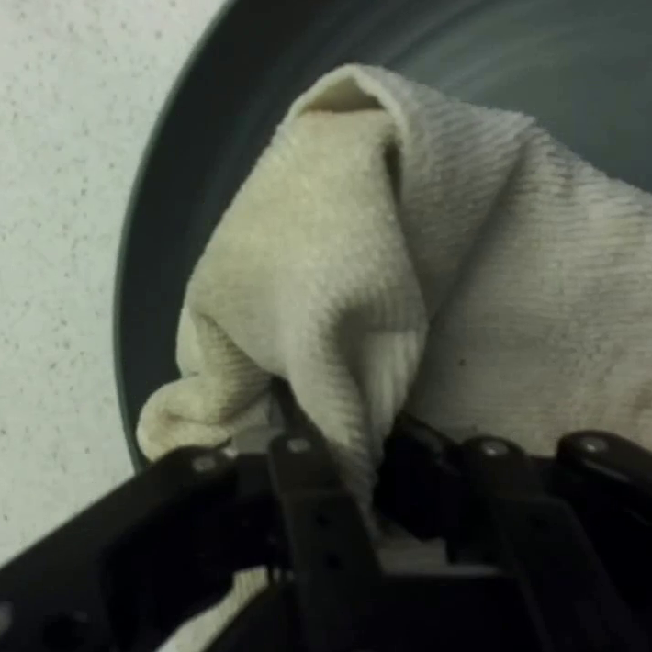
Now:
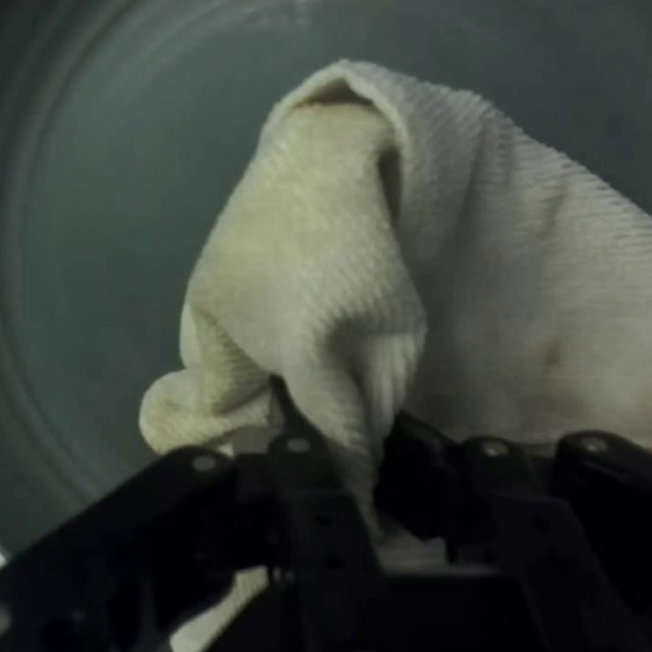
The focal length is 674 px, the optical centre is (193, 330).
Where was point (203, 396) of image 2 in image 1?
moved
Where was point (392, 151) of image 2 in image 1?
moved
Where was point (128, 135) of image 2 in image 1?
hidden
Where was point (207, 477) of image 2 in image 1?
on the gripper
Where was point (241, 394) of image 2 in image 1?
moved
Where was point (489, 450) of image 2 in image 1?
on the gripper
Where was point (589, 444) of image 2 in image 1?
on the gripper
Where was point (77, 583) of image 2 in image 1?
on the gripper
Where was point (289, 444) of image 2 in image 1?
on the gripper
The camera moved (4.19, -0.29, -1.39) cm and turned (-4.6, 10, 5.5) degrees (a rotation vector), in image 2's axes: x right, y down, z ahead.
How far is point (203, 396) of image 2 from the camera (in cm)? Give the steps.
In image 1: it moved, so can't triangulate
Depth ≈ 17.7 cm
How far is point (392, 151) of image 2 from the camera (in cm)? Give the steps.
In image 1: it moved, so can't triangulate
Depth ≈ 15.6 cm
